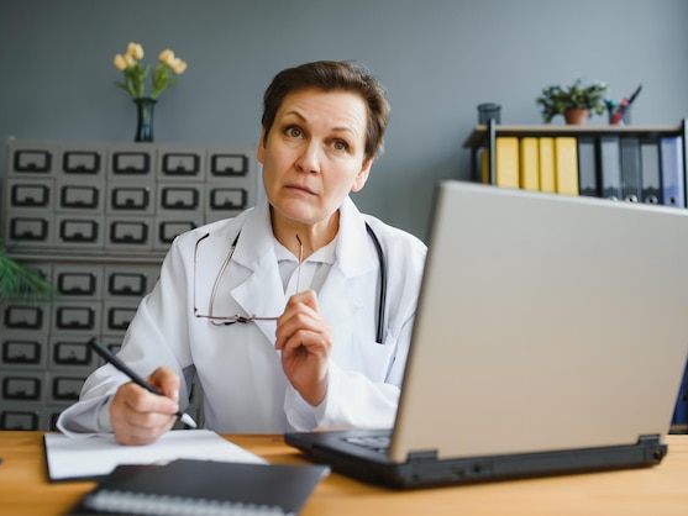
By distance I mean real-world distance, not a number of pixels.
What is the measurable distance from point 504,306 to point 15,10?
11.8 feet

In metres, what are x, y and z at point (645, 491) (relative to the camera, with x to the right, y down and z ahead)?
(0.31, 0.24, 0.70)

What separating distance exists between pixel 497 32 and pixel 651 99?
2.63 ft

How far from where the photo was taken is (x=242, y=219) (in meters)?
1.51

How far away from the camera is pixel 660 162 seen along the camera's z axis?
9.56 feet

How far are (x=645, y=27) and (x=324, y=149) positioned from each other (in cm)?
263

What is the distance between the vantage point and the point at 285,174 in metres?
1.37

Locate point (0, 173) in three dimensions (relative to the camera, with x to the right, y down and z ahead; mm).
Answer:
(-1693, -417, 3423)

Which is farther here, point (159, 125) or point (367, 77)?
point (159, 125)

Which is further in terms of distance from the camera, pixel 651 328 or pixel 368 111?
pixel 368 111

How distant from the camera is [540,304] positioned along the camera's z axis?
2.11 ft

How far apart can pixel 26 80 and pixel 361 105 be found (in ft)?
8.69

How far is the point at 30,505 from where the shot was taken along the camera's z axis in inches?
24.1

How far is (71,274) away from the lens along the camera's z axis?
117 inches

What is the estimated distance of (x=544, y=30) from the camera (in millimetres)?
3392

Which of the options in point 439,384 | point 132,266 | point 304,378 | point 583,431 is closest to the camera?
point 439,384

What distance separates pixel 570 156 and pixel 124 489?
105 inches

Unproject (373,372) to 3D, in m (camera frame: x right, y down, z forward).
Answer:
(0.06, 0.22, 1.36)

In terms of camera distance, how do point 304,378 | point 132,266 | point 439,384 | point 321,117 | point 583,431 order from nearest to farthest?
1. point 439,384
2. point 583,431
3. point 304,378
4. point 321,117
5. point 132,266

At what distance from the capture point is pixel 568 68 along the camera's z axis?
336 centimetres

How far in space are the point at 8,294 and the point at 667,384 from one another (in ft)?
9.11

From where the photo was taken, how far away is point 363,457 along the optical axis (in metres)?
0.70

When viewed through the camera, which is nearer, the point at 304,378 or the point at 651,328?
the point at 651,328
